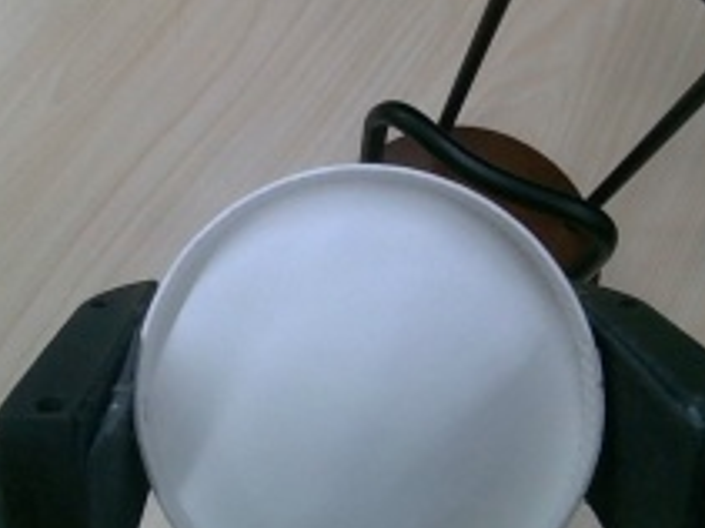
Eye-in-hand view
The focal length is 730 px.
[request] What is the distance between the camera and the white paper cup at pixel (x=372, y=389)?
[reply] The white paper cup at pixel (x=372, y=389) sits 3.3 inches from the camera.
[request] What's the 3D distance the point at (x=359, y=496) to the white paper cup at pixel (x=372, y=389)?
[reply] A string stretched from the point at (x=359, y=496) to the white paper cup at pixel (x=372, y=389) would measure 0.5 inches.
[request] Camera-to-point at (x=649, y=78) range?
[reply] The estimated depth of the point at (x=649, y=78) from the camera is 13.6 inches.
